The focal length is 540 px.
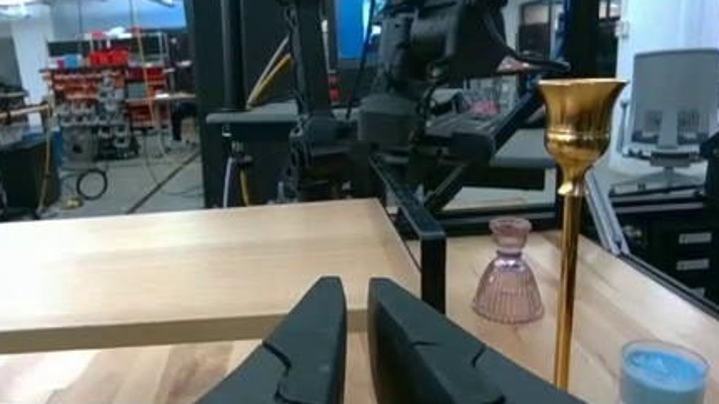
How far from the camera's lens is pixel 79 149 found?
4.044 m

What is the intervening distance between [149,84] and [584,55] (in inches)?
158.47

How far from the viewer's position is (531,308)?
616 mm

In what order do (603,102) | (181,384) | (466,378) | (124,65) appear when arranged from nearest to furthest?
(466,378) → (603,102) → (181,384) → (124,65)

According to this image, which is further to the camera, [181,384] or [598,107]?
[181,384]

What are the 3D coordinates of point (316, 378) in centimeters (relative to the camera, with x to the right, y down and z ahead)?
(-0.5, 2.2, 6.6)

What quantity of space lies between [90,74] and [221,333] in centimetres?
439.4

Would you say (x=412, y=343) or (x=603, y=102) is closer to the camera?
(x=412, y=343)

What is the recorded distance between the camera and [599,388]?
48.8 centimetres

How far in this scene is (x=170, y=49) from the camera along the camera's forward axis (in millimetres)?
4174

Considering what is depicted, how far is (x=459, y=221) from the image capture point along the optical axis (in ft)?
2.852

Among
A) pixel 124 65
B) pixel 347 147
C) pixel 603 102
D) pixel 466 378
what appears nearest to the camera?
pixel 466 378

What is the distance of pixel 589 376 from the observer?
0.504 metres

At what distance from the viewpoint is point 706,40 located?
283.7 centimetres

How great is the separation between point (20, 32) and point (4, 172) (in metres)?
1.365

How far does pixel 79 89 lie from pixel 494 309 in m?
4.243

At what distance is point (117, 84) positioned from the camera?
4.081 meters

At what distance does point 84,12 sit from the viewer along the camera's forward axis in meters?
4.004

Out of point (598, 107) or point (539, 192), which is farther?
point (539, 192)

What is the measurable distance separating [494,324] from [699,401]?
0.753 feet

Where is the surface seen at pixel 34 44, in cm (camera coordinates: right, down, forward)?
(-255.5, -123.9, 399.1)

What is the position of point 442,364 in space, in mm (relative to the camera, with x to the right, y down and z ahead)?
(10, 21, 71)

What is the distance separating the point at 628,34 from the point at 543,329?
9.612ft
